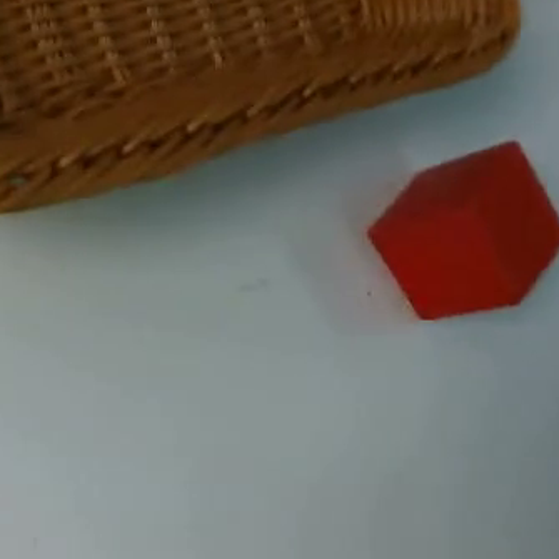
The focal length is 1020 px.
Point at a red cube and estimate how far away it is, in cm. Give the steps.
Pixel: (471, 234)
Endpoints: (395, 278), (547, 196)
Span in the image = sqrt((547 - 395)**2 + (278 - 196)**2) = 173 px
True span ~ 6.9 cm
Depth = focal length * true span / span in the image = 1020 * 6.9 / 173 = 40.7 cm
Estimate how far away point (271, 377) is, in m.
0.399
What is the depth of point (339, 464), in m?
0.411
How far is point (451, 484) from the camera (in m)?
0.440
